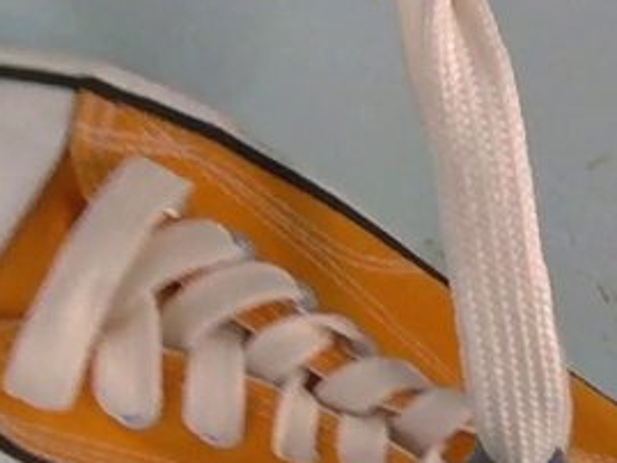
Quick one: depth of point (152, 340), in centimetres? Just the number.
20.0

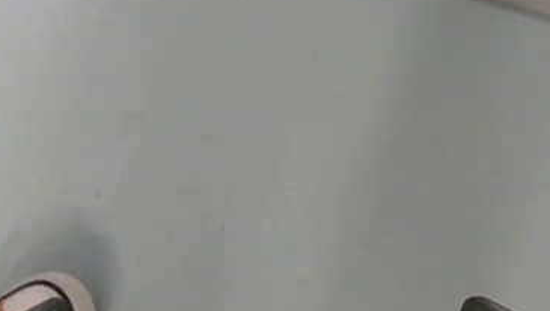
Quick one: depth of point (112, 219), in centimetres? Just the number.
50.2

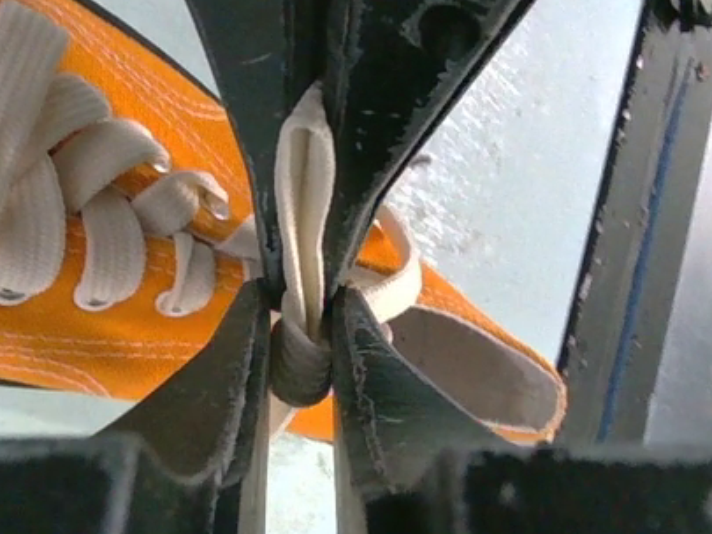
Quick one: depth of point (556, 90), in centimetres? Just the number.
36.7

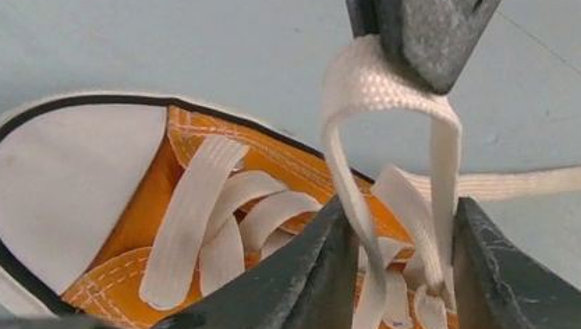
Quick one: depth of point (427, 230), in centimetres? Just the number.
16.0

